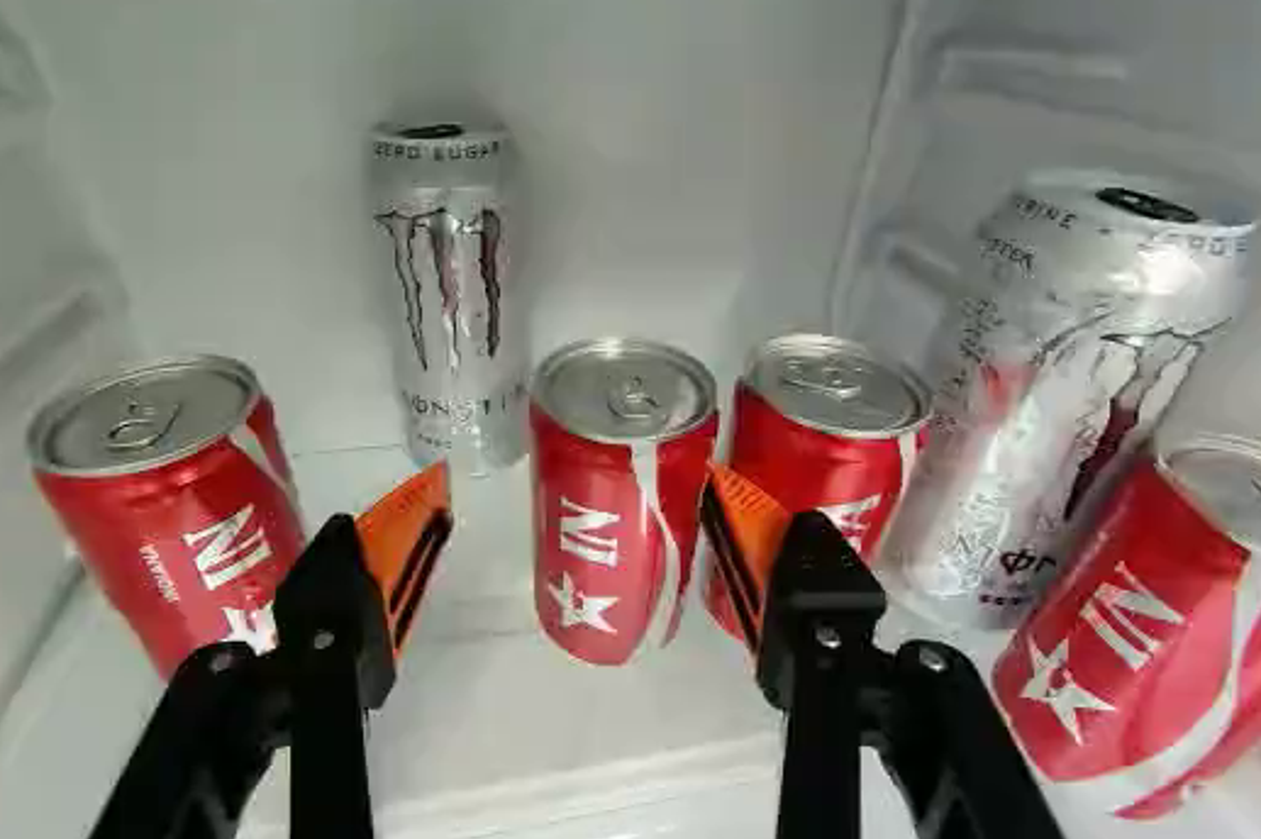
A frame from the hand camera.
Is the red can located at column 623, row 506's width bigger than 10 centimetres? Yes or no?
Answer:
no
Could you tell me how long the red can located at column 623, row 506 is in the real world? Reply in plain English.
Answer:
From one end to the other, the red can located at column 623, row 506 is roughly 10.8 centimetres.
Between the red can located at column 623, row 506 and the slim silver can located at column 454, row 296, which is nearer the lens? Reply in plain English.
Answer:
Checking the slim silver can located at column 454, row 296 against the red can located at column 623, row 506, the one with less depth is the red can.
